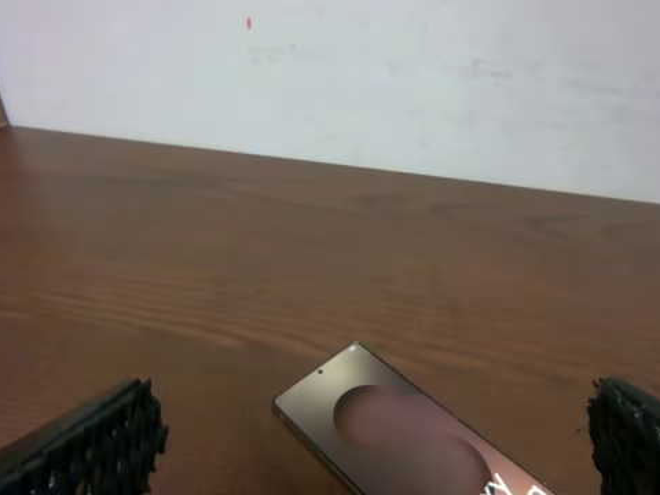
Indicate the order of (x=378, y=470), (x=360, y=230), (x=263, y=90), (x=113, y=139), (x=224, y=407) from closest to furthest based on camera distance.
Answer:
1. (x=378, y=470)
2. (x=224, y=407)
3. (x=360, y=230)
4. (x=263, y=90)
5. (x=113, y=139)

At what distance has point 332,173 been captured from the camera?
0.58m

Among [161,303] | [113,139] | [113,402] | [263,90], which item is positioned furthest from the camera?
[113,139]

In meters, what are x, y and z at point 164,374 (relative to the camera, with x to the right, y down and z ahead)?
(-0.107, 0.083, 0.303)

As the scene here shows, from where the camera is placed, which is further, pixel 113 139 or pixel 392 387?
pixel 113 139

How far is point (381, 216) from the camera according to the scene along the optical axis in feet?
1.64

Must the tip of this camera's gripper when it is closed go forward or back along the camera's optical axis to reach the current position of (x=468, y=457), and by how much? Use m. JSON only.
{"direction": "forward", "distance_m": 0.152}

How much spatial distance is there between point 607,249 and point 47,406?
0.52 metres

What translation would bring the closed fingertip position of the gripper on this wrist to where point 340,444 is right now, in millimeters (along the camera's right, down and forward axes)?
(-2, 79, 160)

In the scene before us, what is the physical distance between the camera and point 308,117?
1.925ft

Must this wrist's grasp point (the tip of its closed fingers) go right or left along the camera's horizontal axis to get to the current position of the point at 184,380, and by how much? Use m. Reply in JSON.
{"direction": "left", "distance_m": 0.102}

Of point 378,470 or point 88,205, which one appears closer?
point 378,470

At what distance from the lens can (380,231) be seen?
1.541 ft

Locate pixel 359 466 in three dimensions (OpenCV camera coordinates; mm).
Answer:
(17, 120, 244)

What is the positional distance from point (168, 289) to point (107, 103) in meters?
0.37

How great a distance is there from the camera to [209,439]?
0.26 m

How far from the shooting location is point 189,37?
0.56 m

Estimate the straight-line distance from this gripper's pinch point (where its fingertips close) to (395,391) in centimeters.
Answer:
20.2

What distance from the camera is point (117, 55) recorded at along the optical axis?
0.59 m

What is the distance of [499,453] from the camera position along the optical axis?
250mm

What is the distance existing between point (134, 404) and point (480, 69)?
54.7 cm

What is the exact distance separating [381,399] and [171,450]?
124 mm

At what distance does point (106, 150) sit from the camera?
603 mm

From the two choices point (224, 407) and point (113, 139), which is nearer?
point (224, 407)

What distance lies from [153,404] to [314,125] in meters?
0.53

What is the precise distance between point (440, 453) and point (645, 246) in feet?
1.28

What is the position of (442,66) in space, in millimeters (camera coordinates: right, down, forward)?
(136, -219, 529)
